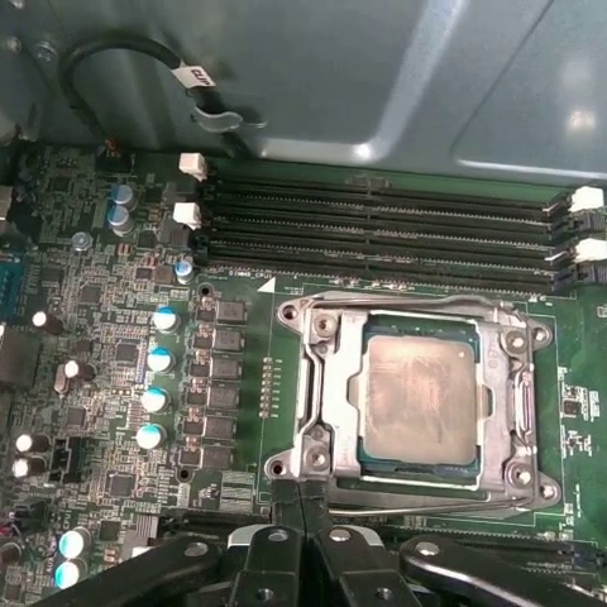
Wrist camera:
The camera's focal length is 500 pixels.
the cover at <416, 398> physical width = 4.0 cm
